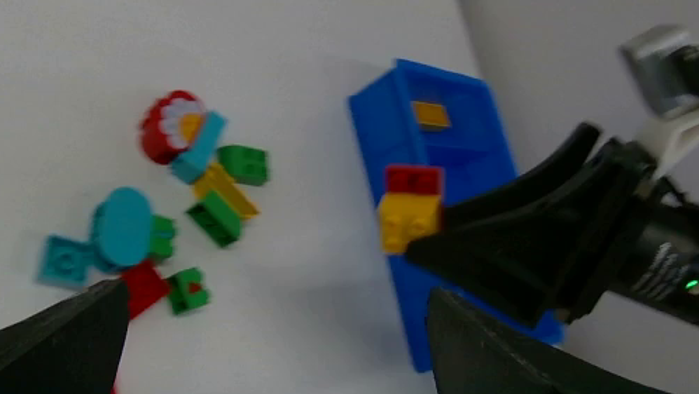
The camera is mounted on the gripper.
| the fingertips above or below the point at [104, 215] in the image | Below. |
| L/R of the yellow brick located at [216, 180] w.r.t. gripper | Left. |
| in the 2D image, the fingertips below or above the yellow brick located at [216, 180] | Below. |
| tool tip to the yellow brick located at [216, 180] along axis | 26 cm. |
